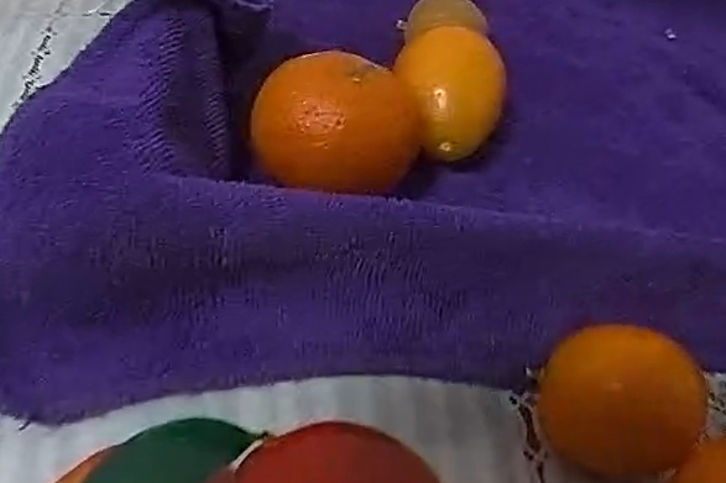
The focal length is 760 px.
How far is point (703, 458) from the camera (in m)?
0.134
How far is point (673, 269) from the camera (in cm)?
15.2
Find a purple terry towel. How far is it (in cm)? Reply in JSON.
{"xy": [663, 167], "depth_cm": 22.6}
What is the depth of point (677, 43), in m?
0.291
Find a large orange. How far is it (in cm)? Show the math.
Pixel: (334, 122)
Edges: (250, 122), (421, 122)
Span in the image = 421 - 250 = 171 px
Actual span ~ 4.0 cm
Depth = focal length * actual span / span in the image = 760 * 4.0 / 171 = 17.8 cm
